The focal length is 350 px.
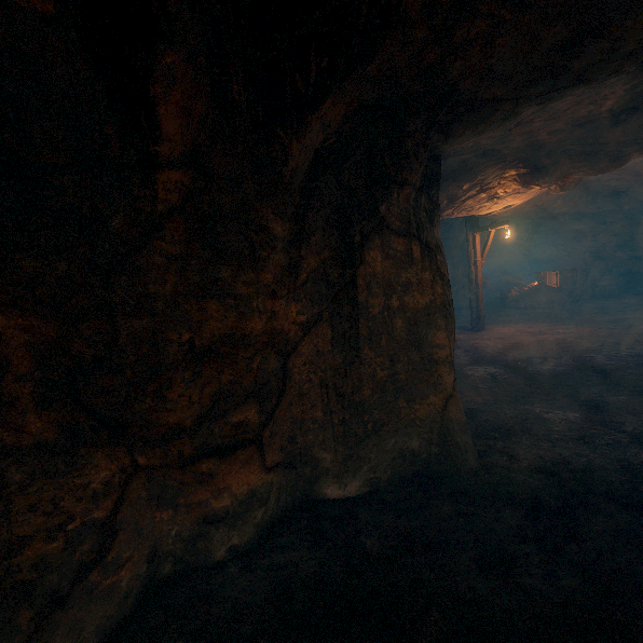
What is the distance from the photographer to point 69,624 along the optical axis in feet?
8.86

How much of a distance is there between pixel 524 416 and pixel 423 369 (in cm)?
267

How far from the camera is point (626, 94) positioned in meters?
5.56

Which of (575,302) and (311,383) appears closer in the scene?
(311,383)

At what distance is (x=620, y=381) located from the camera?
23.2 feet

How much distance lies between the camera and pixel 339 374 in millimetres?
4347

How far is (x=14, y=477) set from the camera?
249 centimetres

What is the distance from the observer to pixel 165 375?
271 cm

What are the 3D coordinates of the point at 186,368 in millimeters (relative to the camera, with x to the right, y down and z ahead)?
(-1123, 388, 2873)

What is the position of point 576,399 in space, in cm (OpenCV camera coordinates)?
(494, 151, 666)

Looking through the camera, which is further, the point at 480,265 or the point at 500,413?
the point at 480,265

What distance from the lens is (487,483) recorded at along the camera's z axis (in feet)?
14.4

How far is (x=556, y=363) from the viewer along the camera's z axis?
8.81 metres

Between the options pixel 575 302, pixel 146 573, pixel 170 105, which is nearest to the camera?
pixel 170 105

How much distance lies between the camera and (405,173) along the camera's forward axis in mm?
4165

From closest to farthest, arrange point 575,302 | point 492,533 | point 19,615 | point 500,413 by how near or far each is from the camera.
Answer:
point 19,615
point 492,533
point 500,413
point 575,302

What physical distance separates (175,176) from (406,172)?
110 inches

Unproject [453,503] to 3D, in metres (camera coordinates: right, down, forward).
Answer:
(1.58, 2.17, 4.13)

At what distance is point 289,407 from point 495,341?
10.4 m

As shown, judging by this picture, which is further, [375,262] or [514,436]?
[514,436]

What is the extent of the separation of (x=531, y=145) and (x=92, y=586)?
990 cm

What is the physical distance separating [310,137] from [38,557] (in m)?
3.90

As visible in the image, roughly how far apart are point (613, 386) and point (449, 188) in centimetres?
604
